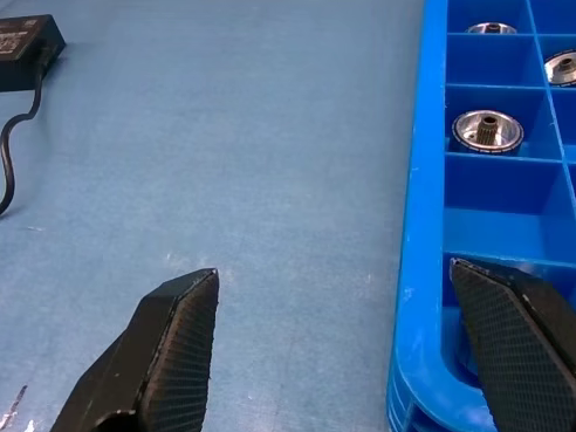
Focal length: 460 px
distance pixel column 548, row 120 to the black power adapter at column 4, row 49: 16.5in
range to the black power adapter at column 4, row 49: 15.4in
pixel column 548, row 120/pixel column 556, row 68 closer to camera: pixel column 548, row 120
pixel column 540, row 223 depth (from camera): 9.4in
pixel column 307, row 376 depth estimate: 8.2in
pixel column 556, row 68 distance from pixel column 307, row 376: 9.3in
